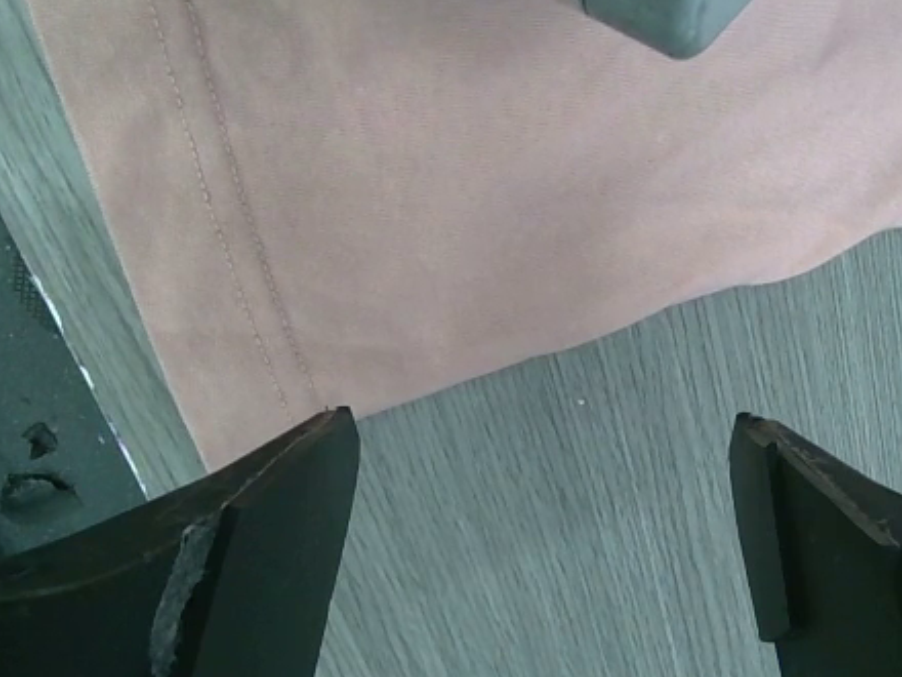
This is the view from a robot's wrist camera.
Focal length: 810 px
(1) Relative to my gripper, is the pink fabric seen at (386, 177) on the left or the right? Answer in a sentence.
Solution: To bring the tool in line with the pink fabric, nudge it left.
(2) How much more must the gripper move forward for its fingers to be level with the pink fabric, in centimeters? Answer in a sentence.
Solution: To be level with the pink fabric, the gripper must still advance 6.1 centimetres.
